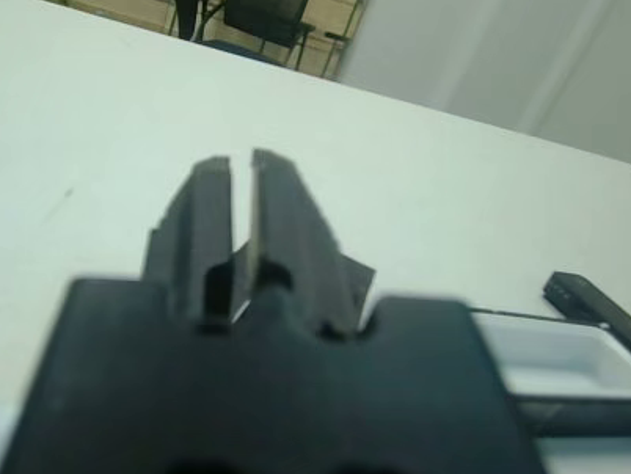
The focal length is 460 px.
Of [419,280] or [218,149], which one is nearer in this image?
[419,280]

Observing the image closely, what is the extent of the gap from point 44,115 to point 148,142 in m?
0.068

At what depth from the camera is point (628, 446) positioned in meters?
0.218

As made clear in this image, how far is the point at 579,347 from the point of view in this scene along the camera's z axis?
24.3 centimetres

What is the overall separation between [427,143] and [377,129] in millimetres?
63

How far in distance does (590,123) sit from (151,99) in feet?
9.671

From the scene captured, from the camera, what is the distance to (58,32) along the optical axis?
1.427ft

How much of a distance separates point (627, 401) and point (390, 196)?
19.6 cm

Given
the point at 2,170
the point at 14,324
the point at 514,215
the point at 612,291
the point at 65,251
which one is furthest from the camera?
the point at 514,215

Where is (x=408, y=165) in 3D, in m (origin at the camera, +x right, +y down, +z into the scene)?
(0.087, -0.068, 0.457)

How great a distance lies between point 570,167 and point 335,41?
91.33 inches

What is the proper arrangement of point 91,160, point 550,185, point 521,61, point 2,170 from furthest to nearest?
1. point 521,61
2. point 550,185
3. point 91,160
4. point 2,170

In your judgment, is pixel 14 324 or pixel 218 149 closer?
pixel 14 324

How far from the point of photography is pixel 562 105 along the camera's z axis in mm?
2959

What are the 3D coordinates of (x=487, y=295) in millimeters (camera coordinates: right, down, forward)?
(95, 33, 285)

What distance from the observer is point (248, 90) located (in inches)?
19.38

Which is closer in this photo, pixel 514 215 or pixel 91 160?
pixel 91 160

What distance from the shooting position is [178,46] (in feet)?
1.839

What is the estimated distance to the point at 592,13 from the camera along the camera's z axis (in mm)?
2813

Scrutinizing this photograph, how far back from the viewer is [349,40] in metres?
2.768

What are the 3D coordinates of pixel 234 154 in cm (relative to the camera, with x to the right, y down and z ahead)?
(-5.8, -5.9, 32.7)

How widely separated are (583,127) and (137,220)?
3.082m

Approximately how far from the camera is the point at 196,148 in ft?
1.025
